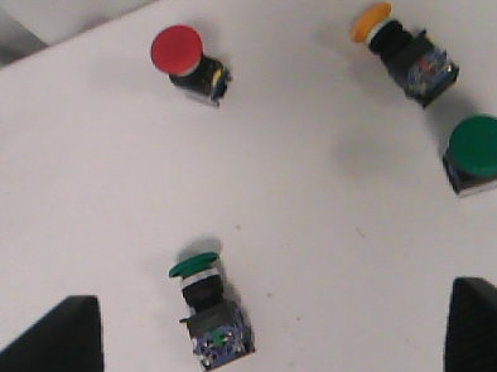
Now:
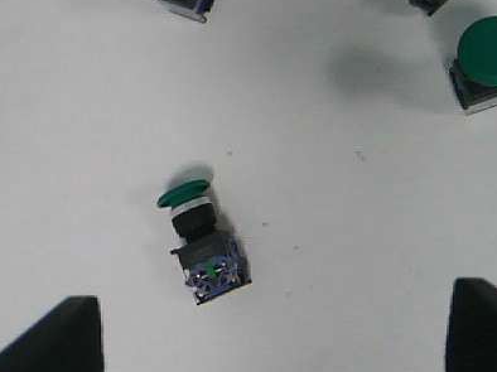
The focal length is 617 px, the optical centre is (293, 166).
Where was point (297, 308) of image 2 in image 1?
out of view
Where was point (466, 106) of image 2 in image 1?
[458, 191]
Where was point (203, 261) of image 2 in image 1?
[211, 330]
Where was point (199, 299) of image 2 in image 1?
[206, 367]
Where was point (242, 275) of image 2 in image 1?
[247, 344]
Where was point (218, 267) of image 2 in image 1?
[225, 337]
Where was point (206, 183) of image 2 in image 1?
[215, 255]
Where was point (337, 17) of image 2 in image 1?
[340, 106]
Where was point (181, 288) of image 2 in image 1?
[188, 356]
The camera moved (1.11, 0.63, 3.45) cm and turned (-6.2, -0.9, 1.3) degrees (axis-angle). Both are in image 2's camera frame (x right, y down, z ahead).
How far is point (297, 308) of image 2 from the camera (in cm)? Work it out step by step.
In image 1: out of view, so can't triangulate
Estimated depth ≈ 40.9 cm
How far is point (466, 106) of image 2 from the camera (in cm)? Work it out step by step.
In image 1: (458, 191)
Lens distortion: small
With the camera's turn undone = (458, 191) rotated by (6.2, 0.9, -1.3) degrees = (469, 120)
Shift in y = 120 - 106 = 14 px
Pixels from centre = 120 - 166 = -46 px
Depth = (focal length · move down - pixels from centre · move ahead) / shift = (617 · 0.63 - (-46) · 3.45) / 14 = (388.71 - (-158.7)) / 14 = 547.41 / 14 = 39.1 cm
